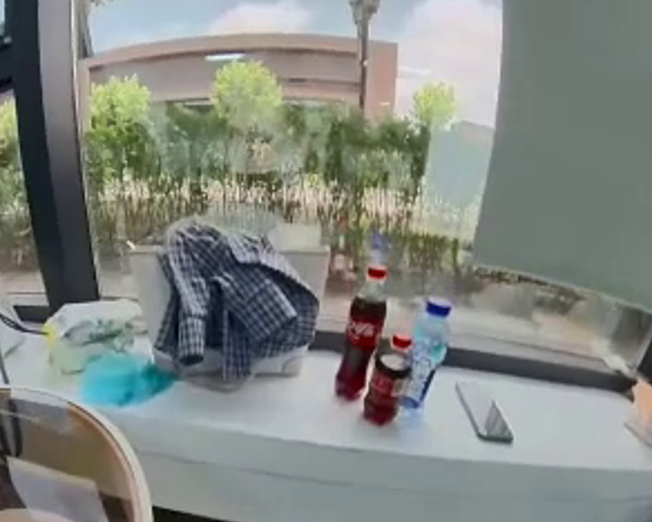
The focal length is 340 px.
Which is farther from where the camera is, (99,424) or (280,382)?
(280,382)

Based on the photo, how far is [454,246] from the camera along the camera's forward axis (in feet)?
2.58

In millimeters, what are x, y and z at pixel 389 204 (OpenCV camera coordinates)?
(132, -119, 751)

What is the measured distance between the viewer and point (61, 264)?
0.61m

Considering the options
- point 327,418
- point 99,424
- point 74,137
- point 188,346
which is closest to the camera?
point 99,424

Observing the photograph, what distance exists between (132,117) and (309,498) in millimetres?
861

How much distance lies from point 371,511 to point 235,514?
0.906 ft

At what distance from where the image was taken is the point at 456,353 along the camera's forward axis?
2.568ft

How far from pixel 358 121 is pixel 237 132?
0.772 feet

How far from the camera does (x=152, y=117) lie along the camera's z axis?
0.67 m

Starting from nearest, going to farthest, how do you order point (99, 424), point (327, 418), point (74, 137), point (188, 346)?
point (99, 424)
point (188, 346)
point (327, 418)
point (74, 137)

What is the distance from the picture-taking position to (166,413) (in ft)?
1.52

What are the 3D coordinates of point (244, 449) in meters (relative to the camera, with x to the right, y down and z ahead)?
(-0.121, 0.301, 0.474)

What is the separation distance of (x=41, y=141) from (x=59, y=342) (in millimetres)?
423

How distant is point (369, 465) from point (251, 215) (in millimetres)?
552

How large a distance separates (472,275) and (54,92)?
3.217 ft

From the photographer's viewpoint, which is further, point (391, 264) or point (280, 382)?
point (391, 264)

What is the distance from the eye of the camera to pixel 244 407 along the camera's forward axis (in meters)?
0.52

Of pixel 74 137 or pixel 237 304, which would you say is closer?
pixel 237 304

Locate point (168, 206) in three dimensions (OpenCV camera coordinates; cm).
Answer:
(-34.3, -13.9, 72.8)

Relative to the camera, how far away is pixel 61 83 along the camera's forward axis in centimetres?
57.7

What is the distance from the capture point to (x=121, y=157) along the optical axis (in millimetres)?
686

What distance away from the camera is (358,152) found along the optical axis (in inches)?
28.25
